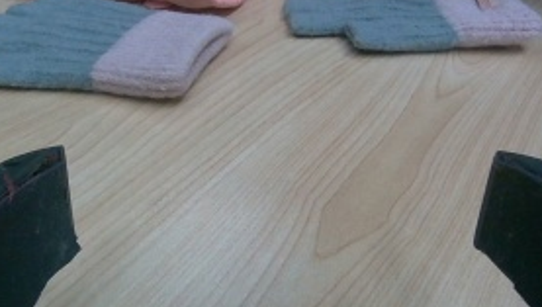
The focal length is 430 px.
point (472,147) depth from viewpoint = 7.9 inches.
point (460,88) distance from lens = 9.5 inches.
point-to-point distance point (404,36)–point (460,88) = 1.9 inches.
